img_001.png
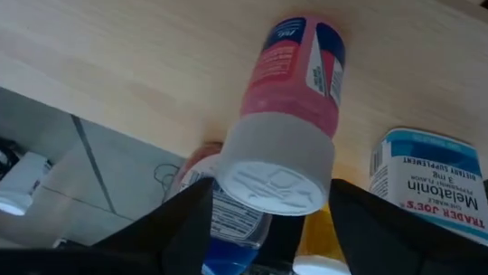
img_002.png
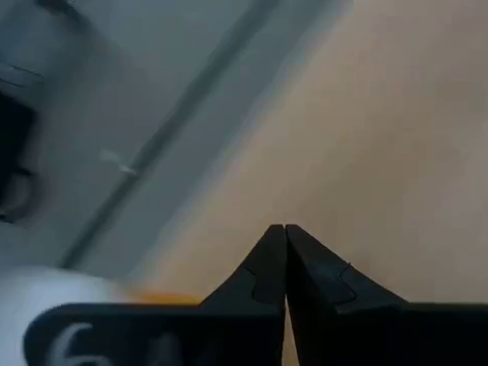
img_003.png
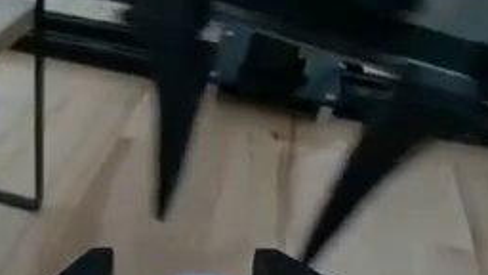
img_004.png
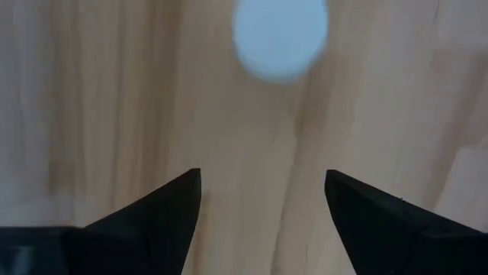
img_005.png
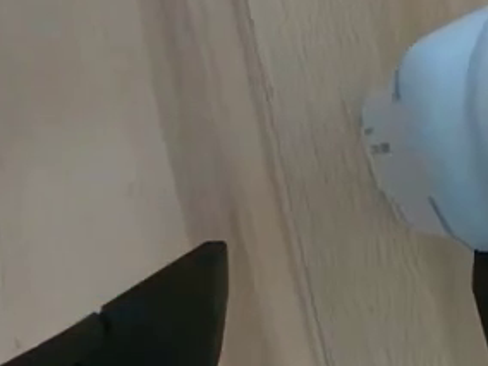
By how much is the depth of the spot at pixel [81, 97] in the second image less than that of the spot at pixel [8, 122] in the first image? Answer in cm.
96 cm

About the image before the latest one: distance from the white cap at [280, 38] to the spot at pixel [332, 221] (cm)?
18 cm

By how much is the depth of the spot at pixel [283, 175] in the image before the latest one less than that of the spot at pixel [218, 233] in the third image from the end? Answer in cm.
20 cm

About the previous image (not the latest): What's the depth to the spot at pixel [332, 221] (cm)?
23 cm

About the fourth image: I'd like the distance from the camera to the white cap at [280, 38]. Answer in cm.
11 cm

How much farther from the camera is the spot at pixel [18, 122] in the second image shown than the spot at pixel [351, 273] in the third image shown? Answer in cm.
133 cm

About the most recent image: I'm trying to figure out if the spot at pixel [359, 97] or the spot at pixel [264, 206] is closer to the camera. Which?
The spot at pixel [359, 97]

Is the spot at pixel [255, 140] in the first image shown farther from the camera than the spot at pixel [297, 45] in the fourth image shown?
No

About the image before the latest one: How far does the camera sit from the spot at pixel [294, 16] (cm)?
11 cm

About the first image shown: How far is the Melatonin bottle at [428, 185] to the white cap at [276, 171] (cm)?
9 cm

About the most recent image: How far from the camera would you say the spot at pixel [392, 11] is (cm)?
14 cm

